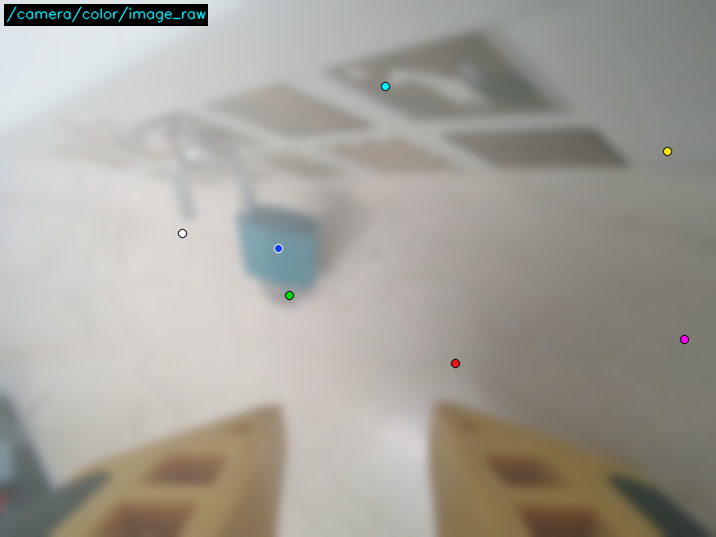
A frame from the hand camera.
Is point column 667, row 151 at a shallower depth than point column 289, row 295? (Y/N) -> Y.
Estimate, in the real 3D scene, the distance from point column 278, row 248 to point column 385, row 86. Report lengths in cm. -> approx 7.0 centimetres
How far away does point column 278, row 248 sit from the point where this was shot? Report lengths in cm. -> 12.7 centimetres or so.
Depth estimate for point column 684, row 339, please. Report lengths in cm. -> About 8.2 centimetres from the camera.
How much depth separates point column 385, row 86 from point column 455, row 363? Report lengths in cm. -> Looks like 4.7 centimetres.
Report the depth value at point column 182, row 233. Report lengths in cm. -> 22.0 centimetres, roughly.
